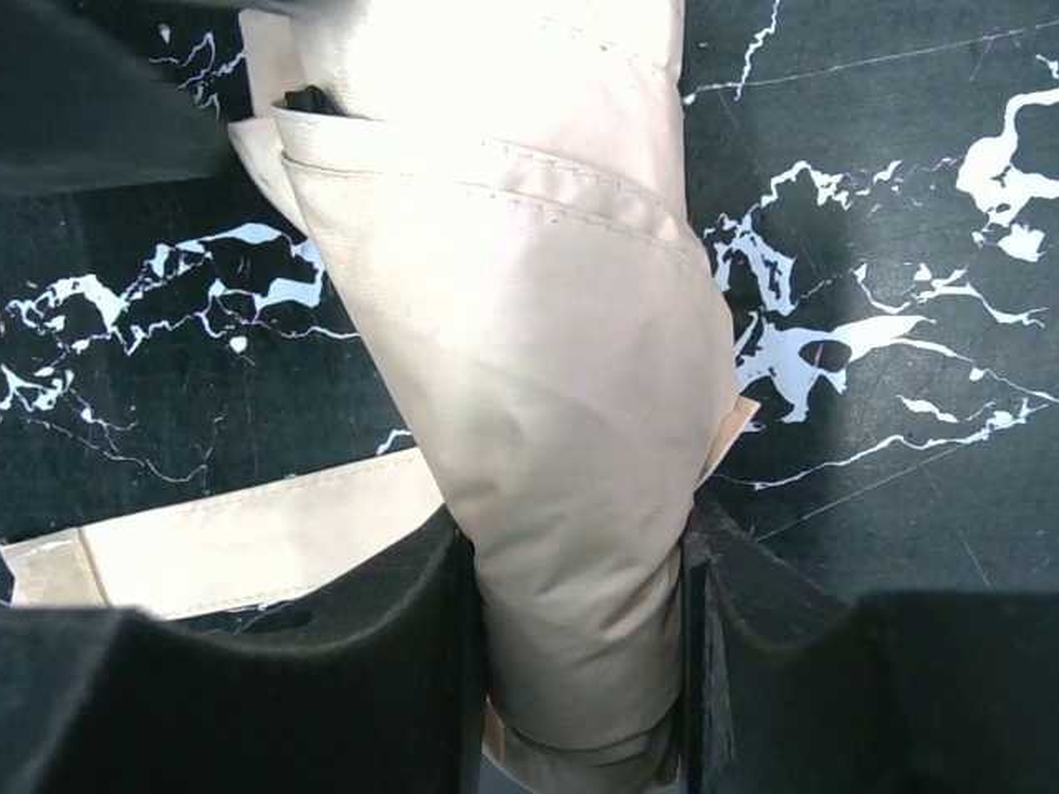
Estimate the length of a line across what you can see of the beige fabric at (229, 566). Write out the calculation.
True size ≈ 2.9 cm
Edges: (214, 498), (239, 606)
Size in the image = sqrt((239 - 214)^2 + (606 - 498)^2) = 111 px
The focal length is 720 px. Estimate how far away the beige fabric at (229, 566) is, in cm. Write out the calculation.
Depth = focal length * true size / size in the image = 720 * 2.9 / 111 = 18.8 cm
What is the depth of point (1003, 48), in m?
0.130
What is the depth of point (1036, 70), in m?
0.130
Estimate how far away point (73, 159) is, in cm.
12.9
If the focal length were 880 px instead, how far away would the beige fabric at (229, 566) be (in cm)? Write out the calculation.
Depth = focal length * true size / size in the image = 880 * 2.9 / 111 = 23.0 cm
